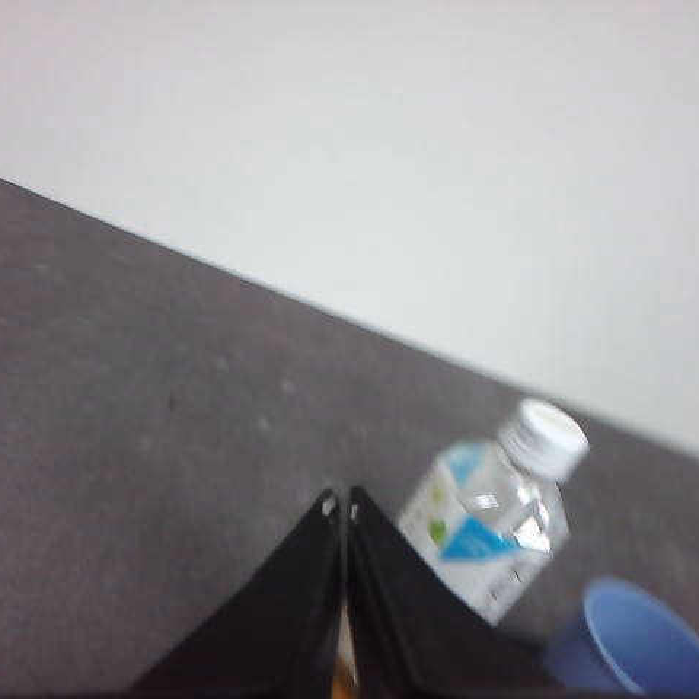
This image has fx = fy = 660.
Input: distance gripper fingertips→the oolong bottle at (494, 513)? Answer in a sentence.
Output: It's 0.162 m.
Input: how far do I still have to push forward to be even with the blue cup at (632, 641)
Tell me briefly.
Output: About 0.189 m.
Input: The blue cup at (632, 641), left or right of the fingertips, and how much? Tell me briefly.
Output: Around 0.161 m right.
Input: In the tool frame, what's the up/down move from the current aim to the blue cup at (632, 641)? Answer in a sentence.
Output: Move 0.214 m down.
